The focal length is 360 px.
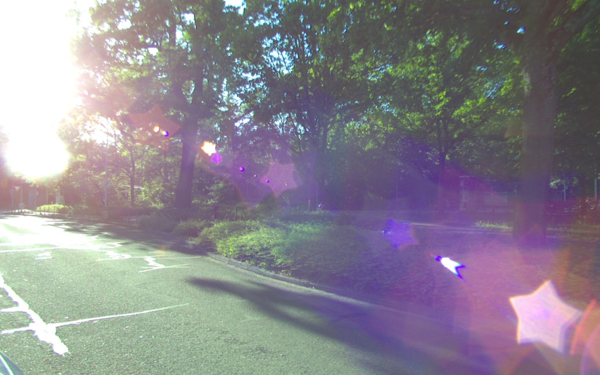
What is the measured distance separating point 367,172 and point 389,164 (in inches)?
84.3

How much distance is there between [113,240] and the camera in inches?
647

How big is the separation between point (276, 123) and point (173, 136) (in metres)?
16.0

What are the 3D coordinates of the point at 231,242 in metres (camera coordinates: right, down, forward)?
(-1.88, 1.48, 9.81)

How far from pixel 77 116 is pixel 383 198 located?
3082 cm

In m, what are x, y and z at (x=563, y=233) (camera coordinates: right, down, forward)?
(8.90, 1.50, 12.33)

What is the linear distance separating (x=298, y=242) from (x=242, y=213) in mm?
19056

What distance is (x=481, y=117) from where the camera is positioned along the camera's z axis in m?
16.6

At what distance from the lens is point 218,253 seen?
1046cm

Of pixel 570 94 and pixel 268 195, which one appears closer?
pixel 570 94

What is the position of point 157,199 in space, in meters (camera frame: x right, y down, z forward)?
(-13.53, 1.13, 33.76)

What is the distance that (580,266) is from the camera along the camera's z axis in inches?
177

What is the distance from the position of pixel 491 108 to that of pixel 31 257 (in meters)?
18.2

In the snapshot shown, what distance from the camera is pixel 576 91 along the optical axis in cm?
1171

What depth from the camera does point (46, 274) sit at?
812 centimetres

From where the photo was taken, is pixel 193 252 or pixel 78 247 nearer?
pixel 193 252

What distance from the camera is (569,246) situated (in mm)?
6188

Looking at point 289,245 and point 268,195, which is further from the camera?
point 268,195

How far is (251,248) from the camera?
28.0 ft

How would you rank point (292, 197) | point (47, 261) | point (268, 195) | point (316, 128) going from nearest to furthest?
point (47, 261) → point (316, 128) → point (292, 197) → point (268, 195)

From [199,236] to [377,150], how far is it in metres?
20.1

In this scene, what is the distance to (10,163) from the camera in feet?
254

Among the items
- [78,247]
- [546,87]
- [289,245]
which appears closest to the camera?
[546,87]
